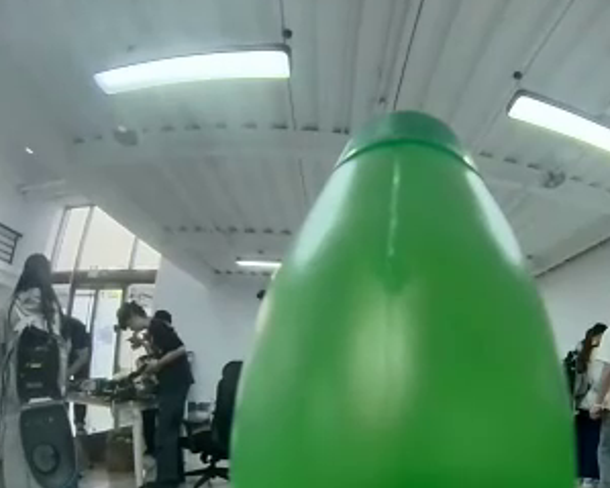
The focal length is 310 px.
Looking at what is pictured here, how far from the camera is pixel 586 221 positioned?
2765 millimetres

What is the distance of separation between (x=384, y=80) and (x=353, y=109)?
34.0cm

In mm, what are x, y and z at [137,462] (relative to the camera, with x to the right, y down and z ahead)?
(-1619, 1752, 2298)

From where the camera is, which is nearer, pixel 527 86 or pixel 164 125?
pixel 527 86

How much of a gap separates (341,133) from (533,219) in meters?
2.44

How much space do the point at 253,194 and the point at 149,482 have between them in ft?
9.84

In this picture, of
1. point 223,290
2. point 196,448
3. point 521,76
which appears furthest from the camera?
point 223,290

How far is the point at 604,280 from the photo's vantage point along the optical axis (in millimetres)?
2606

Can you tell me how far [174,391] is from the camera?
2.54 m

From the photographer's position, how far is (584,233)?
2.90 metres

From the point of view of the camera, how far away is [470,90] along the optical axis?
75.26 inches

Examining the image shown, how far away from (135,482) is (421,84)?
3.99m

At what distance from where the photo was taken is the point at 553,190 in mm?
2229

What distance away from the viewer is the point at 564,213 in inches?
108.81

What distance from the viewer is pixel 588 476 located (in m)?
1.40

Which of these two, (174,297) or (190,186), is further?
(174,297)

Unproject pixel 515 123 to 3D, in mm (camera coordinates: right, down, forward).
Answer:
(1493, -1021, 2016)
